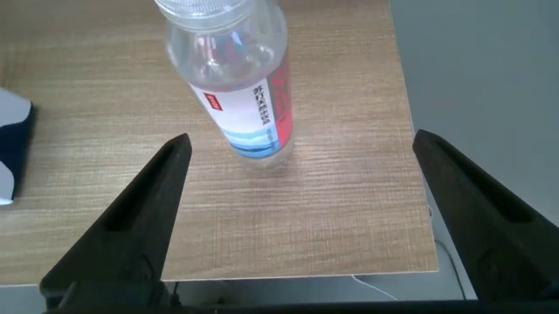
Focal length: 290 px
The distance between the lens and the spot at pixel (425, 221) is 26.3 centimeters.
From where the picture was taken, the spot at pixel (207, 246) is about 25.8 centimeters away.
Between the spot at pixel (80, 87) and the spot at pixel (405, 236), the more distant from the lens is the spot at pixel (80, 87).
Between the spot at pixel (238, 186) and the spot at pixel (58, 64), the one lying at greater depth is the spot at pixel (58, 64).
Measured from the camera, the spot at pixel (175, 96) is 30.9 centimeters away.
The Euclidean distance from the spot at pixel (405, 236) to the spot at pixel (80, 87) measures 37.9 centimeters.
